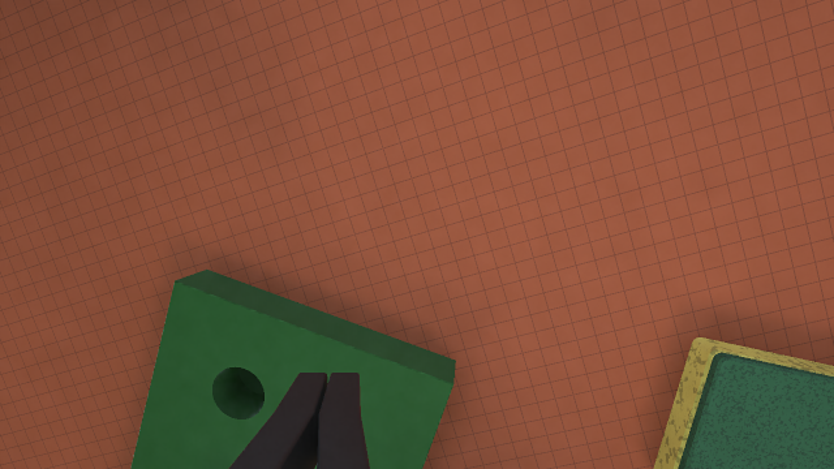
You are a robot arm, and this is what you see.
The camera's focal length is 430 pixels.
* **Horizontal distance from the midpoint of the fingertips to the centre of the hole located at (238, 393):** 81 mm
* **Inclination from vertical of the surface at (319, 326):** 0°
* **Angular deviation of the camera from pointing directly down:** 11°
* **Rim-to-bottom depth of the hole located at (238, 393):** 24 mm
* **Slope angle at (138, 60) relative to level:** 0°
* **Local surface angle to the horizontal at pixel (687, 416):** 88°
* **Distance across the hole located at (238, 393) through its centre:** 26 mm
